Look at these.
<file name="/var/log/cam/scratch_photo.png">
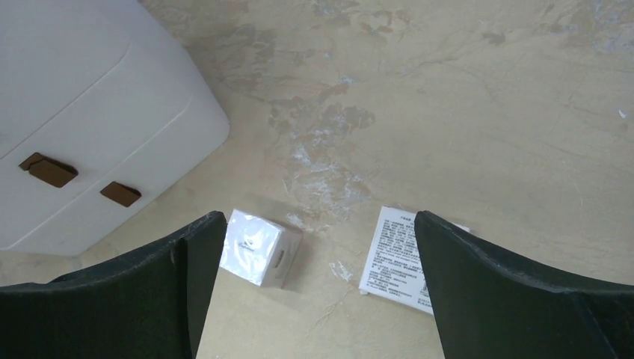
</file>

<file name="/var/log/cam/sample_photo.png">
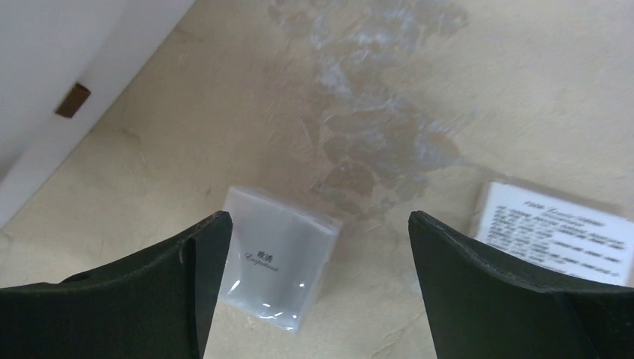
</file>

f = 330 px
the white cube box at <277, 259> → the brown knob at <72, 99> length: 16.1cm
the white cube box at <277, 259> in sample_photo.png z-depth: 15.5cm
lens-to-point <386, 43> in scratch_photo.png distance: 37.3cm
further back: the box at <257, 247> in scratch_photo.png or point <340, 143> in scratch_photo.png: point <340, 143> in scratch_photo.png
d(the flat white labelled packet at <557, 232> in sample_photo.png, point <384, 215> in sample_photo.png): 9.2cm
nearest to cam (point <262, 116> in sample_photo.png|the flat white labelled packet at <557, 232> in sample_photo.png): the flat white labelled packet at <557, 232> in sample_photo.png
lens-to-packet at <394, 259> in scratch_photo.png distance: 28.5cm
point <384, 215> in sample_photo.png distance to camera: 19.7cm
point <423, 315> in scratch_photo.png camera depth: 27.7cm
